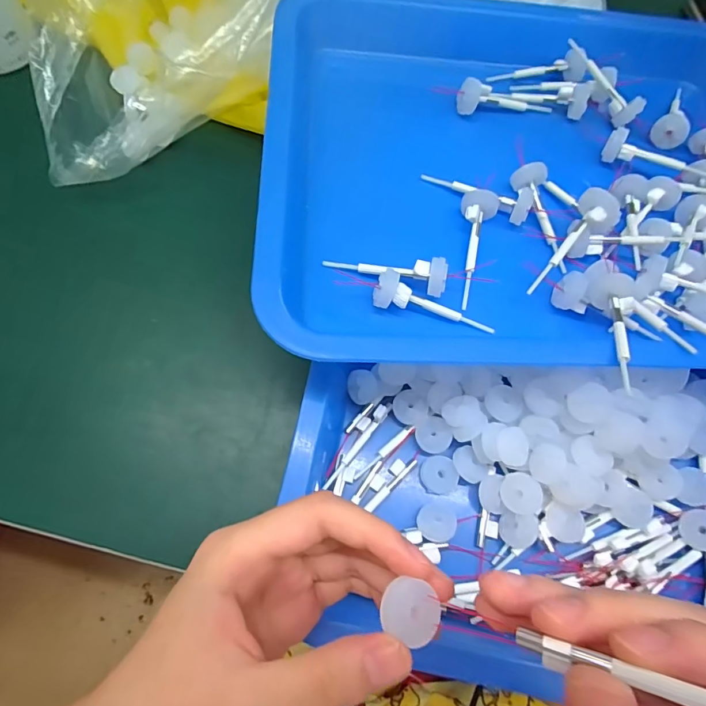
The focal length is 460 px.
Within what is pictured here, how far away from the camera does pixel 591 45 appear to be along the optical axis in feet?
1.035

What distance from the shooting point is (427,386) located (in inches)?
10.52

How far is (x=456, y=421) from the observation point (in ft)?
0.834

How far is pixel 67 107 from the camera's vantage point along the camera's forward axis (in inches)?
12.24

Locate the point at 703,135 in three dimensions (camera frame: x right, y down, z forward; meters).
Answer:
(0.227, -0.141, 0.297)

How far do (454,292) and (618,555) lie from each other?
166 mm

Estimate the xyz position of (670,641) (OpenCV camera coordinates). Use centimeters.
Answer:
(7.8, 7.1, 11.2)

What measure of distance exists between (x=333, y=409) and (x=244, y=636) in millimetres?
136

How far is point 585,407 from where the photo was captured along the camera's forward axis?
238 millimetres

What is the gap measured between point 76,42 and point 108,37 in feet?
0.215

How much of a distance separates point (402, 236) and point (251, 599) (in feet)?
0.660

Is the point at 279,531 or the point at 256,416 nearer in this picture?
the point at 279,531

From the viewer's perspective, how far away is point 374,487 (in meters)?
0.261

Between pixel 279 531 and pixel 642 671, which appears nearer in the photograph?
pixel 642 671

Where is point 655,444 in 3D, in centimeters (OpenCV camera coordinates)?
(15.7, 4.7, 23.8)

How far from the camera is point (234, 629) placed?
0.157 metres

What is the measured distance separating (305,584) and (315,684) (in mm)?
50

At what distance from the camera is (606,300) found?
0.233m

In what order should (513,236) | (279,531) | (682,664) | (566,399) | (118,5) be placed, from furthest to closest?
(118,5) > (513,236) > (566,399) > (279,531) > (682,664)

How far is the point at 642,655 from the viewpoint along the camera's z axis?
11.2 centimetres

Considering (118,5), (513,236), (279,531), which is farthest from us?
(118,5)

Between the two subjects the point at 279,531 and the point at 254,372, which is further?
the point at 254,372

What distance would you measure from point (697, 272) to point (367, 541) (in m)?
0.236
